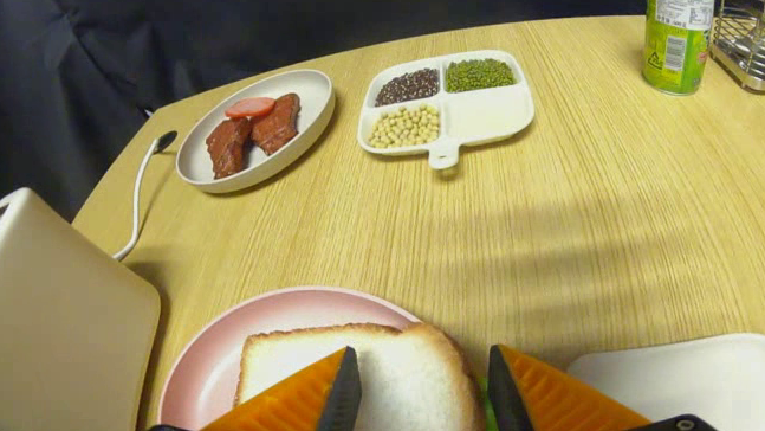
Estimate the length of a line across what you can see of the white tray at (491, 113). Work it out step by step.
Physical size ≈ 16.3 cm
Edges: (358, 128), (531, 94)
Size in pixels = sqrt((531 - 358)^2 + (128 - 94)^2) = 176 px
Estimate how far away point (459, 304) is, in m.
0.22
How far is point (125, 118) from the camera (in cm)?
71.9
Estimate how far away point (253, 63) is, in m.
0.69
